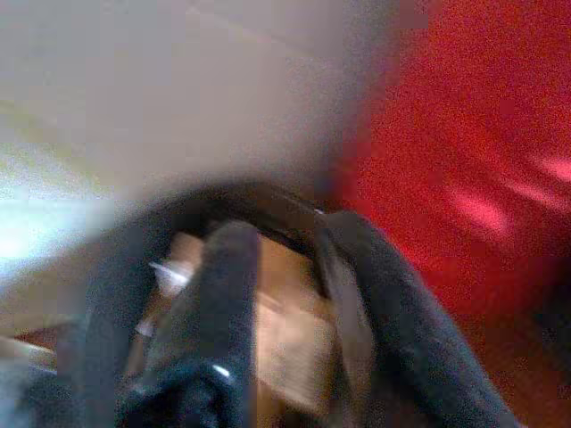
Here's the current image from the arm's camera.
### Give the depth of the point at (68, 128) relative to the camera. Tell me briefly.
0.263 m from the camera.

### How much distance separates the camera from the point at (408, 280)? Answer in a sentence.
I'd say 0.065 m.

### Determine the distance from the point at (247, 86) to the point at (367, 283). Tell me briefly.
Roughly 0.255 m.

### Which has the lower depth value, the point at (179, 13) or the point at (247, 86)? Tell me briefly.
the point at (179, 13)

### If you measured straight from the point at (68, 128) to the point at (254, 58) with a ruler, what would you get? Tell me briefly.
0.148 m

